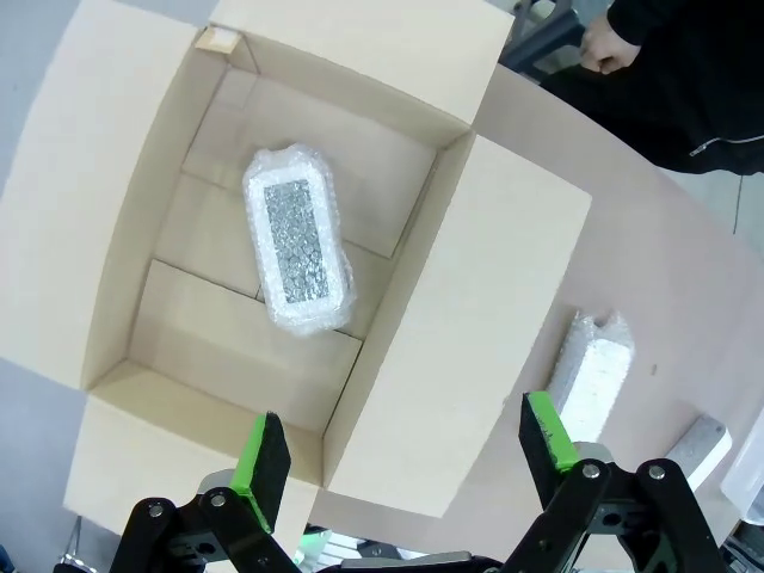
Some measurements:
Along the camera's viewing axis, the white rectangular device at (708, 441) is 498mm out.
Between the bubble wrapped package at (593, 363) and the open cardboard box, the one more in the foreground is the open cardboard box.
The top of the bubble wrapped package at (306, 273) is 58mm above the work surface.
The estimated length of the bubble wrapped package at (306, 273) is 170mm.
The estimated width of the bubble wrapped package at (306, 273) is 76mm.
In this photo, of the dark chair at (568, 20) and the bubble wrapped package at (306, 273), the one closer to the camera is the bubble wrapped package.
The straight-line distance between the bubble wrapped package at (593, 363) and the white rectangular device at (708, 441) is 310mm.
